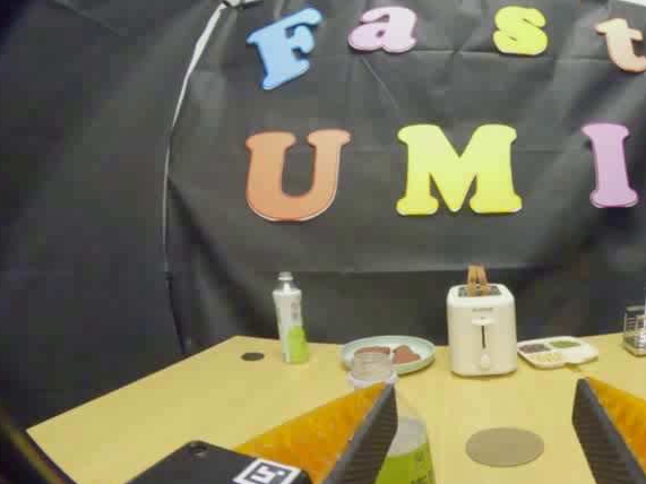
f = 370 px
**Please report the distance between the lens and point (320, 260). In mm, please. Tell me briefly.**
In camera coordinates, point (320, 260) has a depth of 1005 millimetres.

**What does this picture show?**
A gripper reaches over a yellowish table holding bottles, a toaster, a plate of food and a divided tray, in front of a dark backdrop with colourful letters.

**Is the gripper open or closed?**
It is open.

**What's the camera depth reading for the small snack tray located at (557, 351)? In mm, please. Use a full sentence.**
The range from the camera to the small snack tray located at (557, 351) is 590 millimetres.

**farther from camera: the white toaster located at (481, 329) than point (619, 23)? Write 1 for yes and 0 for no.**
0

**Find the real distance, not the image one, between the round brown coaster located at (504, 447) and the white toaster located at (481, 329). In mm, please. Reply in plain English.**
Straight-line distance, the round brown coaster located at (504, 447) to the white toaster located at (481, 329): 279 millimetres.

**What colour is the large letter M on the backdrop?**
The letter M is yellow.

